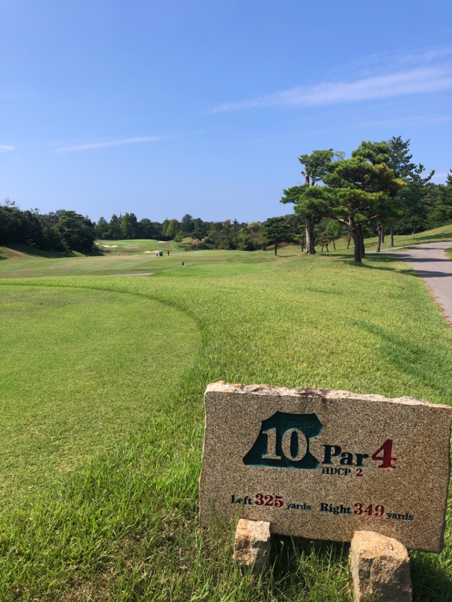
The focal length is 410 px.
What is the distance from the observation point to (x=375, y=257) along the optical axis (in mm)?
32344

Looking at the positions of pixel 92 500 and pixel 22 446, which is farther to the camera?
pixel 22 446

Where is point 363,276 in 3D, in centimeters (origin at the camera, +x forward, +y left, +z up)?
(1889, -633, 113)

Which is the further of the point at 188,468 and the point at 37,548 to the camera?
the point at 188,468

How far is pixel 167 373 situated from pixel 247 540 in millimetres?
3045

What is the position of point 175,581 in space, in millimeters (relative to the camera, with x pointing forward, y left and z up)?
(2291, 279, -1565)

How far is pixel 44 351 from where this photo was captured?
19.6 ft

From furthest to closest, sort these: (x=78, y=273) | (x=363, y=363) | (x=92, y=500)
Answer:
1. (x=78, y=273)
2. (x=363, y=363)
3. (x=92, y=500)

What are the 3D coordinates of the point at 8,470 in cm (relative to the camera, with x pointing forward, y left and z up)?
(304, 161, -125)

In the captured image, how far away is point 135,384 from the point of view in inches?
186

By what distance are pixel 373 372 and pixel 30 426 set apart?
4274 mm

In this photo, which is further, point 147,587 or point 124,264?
point 124,264

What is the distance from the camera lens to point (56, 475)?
3.00 metres

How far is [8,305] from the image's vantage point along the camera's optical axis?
31.8ft

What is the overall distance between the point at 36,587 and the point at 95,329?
5.45m

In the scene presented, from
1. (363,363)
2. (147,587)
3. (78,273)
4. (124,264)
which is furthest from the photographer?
(124,264)

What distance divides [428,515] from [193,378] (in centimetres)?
308

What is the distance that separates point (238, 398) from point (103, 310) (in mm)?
7364

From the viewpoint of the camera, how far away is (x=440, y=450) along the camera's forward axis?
87.7 inches

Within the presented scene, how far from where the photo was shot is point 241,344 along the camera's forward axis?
6.57 meters

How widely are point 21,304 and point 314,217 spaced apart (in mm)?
20088

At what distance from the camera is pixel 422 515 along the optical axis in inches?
91.2

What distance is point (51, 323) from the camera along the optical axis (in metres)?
7.80
